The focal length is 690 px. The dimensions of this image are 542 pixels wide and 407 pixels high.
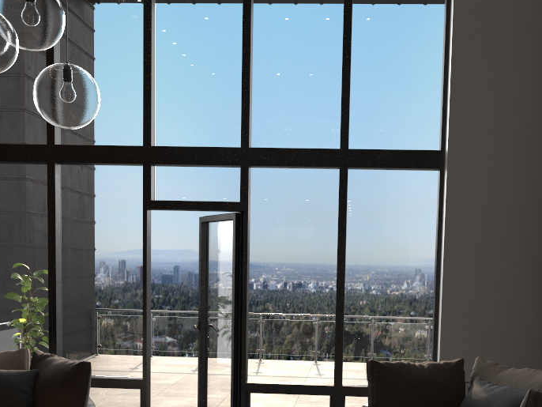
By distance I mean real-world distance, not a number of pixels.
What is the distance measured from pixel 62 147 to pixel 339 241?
2563 millimetres

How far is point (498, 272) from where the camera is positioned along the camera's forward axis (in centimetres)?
564

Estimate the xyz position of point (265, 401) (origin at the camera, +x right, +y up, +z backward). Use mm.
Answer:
(-61, -1758, -6030)

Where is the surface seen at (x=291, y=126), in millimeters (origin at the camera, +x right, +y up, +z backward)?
(188, 660, -6232)

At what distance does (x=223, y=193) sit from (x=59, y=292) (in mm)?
1740

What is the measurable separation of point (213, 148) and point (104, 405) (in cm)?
251

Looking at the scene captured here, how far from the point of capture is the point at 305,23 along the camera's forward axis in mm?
6295

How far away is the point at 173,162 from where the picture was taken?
622 cm

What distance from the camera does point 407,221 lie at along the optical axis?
6.04 m

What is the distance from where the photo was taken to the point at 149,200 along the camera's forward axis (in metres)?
6.22

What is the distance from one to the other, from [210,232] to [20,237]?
170 cm

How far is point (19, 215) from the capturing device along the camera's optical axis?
6.46 meters

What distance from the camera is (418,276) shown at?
5983mm

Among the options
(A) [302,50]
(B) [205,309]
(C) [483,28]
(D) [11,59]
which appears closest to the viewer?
(D) [11,59]

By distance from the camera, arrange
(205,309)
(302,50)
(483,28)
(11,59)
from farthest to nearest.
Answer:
(205,309)
(302,50)
(483,28)
(11,59)

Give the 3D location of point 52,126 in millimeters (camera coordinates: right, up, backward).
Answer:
(-1897, 643, -6381)

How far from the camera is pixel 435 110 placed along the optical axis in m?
6.09

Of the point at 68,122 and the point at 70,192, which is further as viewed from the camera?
the point at 70,192

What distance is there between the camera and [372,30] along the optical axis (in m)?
6.22

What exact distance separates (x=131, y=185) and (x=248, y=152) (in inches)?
43.4

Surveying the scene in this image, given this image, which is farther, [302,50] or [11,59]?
[302,50]

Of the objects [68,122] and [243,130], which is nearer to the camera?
[68,122]

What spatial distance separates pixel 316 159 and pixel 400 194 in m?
0.79
